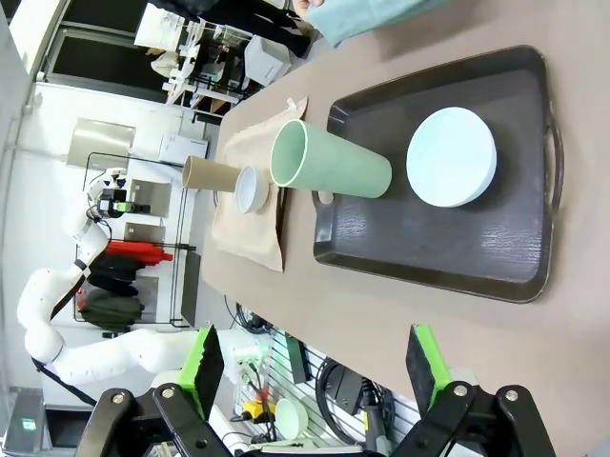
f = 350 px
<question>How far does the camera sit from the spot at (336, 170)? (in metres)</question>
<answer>0.425</answer>
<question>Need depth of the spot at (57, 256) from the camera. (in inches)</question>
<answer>129.2</answer>
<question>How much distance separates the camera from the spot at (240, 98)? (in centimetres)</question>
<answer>293.6</answer>
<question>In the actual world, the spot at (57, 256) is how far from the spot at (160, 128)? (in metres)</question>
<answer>1.965</answer>
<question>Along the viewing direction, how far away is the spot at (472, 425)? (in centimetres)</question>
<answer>8.2</answer>
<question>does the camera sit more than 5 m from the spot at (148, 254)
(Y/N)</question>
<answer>N</answer>
